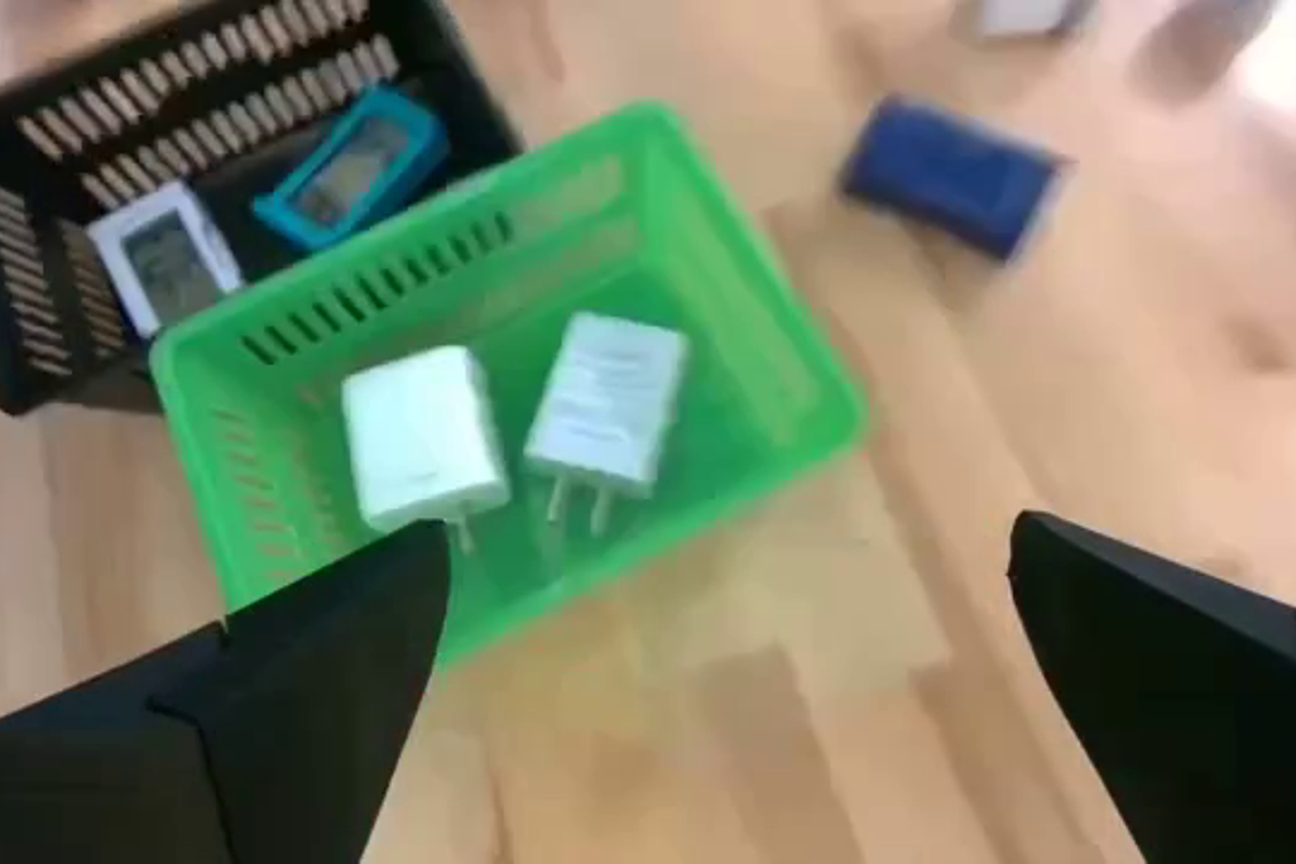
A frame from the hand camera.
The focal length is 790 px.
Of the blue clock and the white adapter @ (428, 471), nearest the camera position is the white adapter.
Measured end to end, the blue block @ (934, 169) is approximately 2 inches.
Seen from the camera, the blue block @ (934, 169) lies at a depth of 10 inches.
